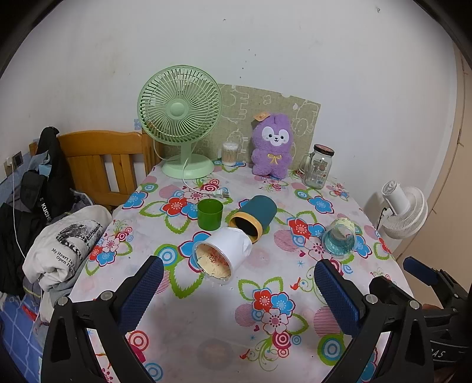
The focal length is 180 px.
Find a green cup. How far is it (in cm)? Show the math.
Position in the image: (210, 208)
Opposite edges: (210, 198), (210, 230)
Size in the image = 230 - 198 = 32 px
Actual size ~ 6.7 cm
Distance from the camera = focal length * actual size / size in the image = 180 * 6.7 / 32 = 37.7 cm
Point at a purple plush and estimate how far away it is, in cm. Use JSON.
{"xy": [273, 138], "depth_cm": 55.1}
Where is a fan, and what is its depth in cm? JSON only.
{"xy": [179, 102], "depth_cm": 36.1}
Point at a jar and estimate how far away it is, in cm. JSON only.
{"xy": [315, 168], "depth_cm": 55.1}
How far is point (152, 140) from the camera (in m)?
0.578
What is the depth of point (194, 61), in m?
0.457
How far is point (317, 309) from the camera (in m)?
0.242
